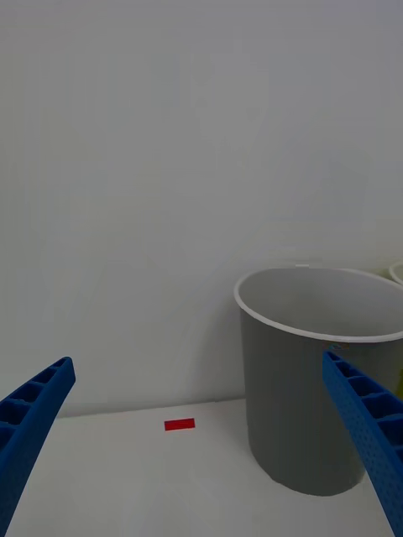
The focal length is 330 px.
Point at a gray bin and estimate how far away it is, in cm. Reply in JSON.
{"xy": [310, 404], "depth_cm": 34.0}
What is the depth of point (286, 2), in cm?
39.2
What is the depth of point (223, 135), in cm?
42.8
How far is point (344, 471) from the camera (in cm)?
37.7
